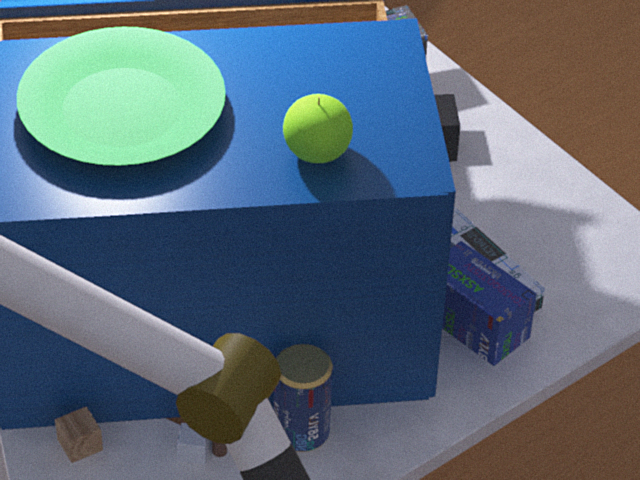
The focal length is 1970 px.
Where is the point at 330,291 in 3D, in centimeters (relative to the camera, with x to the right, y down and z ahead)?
(1.2, 5.7, 218.7)

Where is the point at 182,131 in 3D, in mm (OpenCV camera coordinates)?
(-150, -118, 2144)

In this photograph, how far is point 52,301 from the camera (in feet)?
5.518

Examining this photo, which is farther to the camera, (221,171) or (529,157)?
(529,157)

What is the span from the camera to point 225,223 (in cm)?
209.3

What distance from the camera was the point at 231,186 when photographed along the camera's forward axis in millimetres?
2100

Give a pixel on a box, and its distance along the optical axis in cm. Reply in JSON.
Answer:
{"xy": [486, 305], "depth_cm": 234.0}

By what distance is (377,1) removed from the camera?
7.813 feet

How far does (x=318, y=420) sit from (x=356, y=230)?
0.253 meters

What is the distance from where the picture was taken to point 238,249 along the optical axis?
6.966ft

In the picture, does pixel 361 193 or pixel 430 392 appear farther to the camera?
pixel 430 392

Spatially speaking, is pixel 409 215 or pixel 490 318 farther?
pixel 490 318

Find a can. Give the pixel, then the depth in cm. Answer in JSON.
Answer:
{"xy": [304, 396], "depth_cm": 220.6}

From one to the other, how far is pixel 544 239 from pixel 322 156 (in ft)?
1.748

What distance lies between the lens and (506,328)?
2.347 meters

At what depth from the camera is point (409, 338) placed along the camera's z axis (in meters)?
2.259

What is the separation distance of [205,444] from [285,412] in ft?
0.327

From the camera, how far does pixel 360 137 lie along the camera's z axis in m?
2.158

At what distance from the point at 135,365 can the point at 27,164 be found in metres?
0.467
